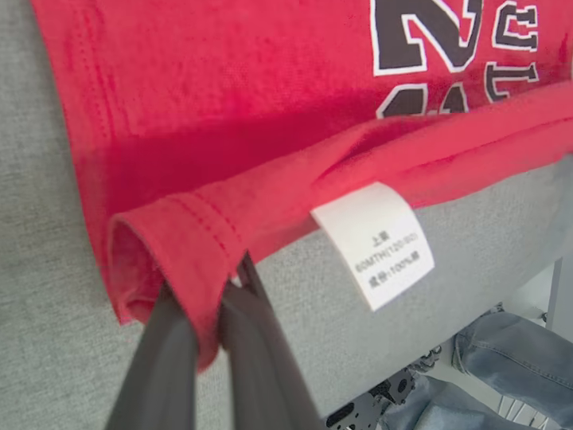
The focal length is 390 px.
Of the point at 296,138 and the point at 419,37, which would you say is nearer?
the point at 296,138

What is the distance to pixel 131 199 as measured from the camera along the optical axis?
0.133 meters

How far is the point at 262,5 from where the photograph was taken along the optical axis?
0.149 meters

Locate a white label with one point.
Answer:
[374,245]

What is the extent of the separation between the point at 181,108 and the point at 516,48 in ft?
0.736

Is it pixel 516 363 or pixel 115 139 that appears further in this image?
pixel 516 363

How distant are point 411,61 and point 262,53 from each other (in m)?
0.088

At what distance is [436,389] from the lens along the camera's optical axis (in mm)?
1121

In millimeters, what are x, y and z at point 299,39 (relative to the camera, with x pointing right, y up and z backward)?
(5, 72, -163)

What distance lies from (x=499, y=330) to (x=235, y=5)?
1583 mm

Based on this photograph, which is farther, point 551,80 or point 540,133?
point 551,80

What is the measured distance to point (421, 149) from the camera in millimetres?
159

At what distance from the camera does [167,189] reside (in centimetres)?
13.9

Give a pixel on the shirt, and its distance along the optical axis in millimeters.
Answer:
(230, 54), 146 millimeters

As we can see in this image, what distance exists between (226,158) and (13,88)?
0.252 ft

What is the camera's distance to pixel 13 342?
0.123 metres

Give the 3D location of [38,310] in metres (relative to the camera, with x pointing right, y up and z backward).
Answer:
(-0.087, -0.034, -0.126)

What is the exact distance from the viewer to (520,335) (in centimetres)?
140.4

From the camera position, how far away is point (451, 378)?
61.49 inches
